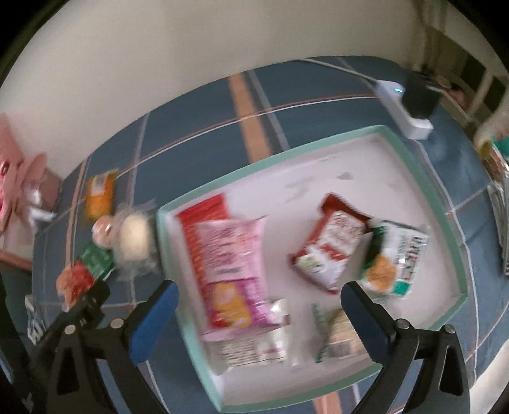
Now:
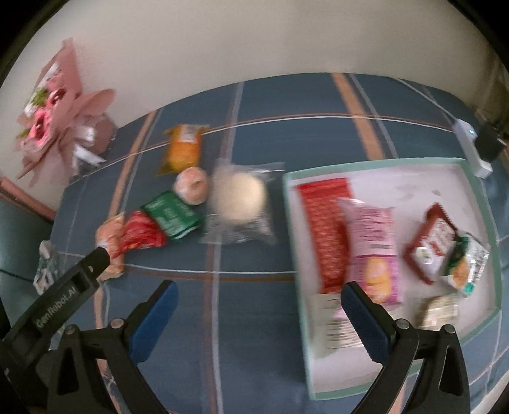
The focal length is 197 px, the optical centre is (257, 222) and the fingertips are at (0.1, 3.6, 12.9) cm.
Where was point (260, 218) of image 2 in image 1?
[149, 254]
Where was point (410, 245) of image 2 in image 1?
[295, 254]
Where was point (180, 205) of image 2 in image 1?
[100, 251]
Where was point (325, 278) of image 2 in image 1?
[204, 303]
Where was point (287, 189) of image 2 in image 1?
[161, 224]
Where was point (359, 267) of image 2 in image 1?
[208, 295]
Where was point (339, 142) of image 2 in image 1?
[225, 153]
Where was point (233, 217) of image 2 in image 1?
[127, 257]
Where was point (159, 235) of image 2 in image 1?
[92, 279]
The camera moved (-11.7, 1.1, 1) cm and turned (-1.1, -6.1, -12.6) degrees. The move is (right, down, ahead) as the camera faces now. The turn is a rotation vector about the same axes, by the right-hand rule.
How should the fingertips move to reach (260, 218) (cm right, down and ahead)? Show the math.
Match in image 1: (149, 254)
Lens distortion: too large to triangulate
Depth ~ 21.6 cm
Right of the camera = (x - centre x) * depth / focal length = (260 - 257) * 21.6 / 197 = 0.3 cm
Down from the camera = (y - centre y) * depth / focal length = (218 - 222) * 21.6 / 197 = -0.4 cm
From the fingertips = (right, down, depth) - fingertips = (0.3, -0.4, 21.6) - (0.1, 3.6, 12.9) = (0.2, -4.0, 8.7) cm
Between the fingers? no
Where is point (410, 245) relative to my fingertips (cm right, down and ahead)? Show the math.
Match in image 1: (295, 254)
Lens distortion: too large to triangulate
Depth ~ 17.2 cm
Right of the camera ~ 17.4 cm
Down from the camera ~ 2.5 cm
From the fingertips = (right, down, depth) - fingertips = (17.4, 2.5, 17.2) - (0.1, 3.6, 12.9) = (17.3, -1.1, 4.3) cm
Between the fingers? no
